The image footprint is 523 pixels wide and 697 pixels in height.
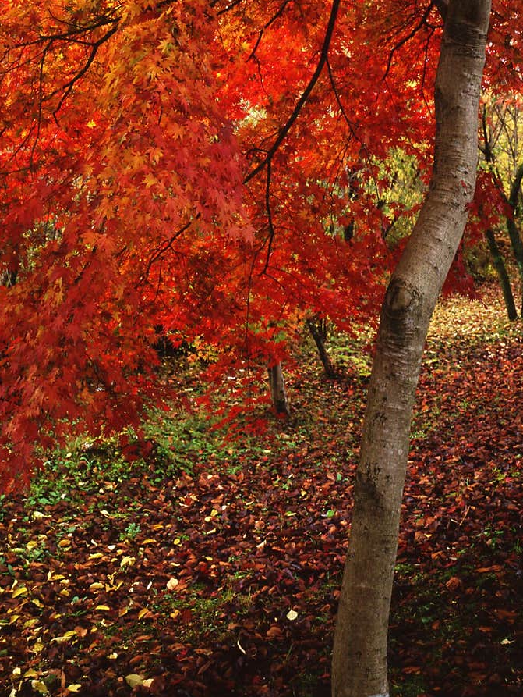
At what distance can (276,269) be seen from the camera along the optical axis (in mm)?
5495

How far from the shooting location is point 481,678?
11.0 ft

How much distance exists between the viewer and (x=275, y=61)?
573cm

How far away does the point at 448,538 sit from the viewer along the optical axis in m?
5.06

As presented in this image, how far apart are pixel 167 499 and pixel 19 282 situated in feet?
15.0

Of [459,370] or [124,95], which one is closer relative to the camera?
[124,95]

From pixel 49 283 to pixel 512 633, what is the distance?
3390mm

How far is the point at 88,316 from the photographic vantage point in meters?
3.03

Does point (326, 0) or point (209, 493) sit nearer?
point (326, 0)

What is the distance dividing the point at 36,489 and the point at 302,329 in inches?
299

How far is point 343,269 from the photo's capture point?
5.36m

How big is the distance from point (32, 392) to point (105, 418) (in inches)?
68.0

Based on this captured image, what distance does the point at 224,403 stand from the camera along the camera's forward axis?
1060 cm

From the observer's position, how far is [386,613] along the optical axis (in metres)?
2.90

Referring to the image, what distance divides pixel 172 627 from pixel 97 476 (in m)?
3.61

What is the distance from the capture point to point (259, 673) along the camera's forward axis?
3902 millimetres

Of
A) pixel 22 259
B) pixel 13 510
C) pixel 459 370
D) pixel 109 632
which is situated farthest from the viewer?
pixel 459 370

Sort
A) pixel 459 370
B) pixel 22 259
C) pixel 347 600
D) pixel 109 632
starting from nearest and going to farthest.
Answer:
pixel 347 600, pixel 22 259, pixel 109 632, pixel 459 370

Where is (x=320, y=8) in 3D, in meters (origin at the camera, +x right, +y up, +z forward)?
(0.45, 2.58, 4.69)

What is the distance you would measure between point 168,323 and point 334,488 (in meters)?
3.14

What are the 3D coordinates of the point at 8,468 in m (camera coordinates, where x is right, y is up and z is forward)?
(-1.29, -0.61, 3.06)

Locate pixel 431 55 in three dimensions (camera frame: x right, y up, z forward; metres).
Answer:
(1.48, 2.54, 5.35)

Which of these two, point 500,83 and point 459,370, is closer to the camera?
point 500,83
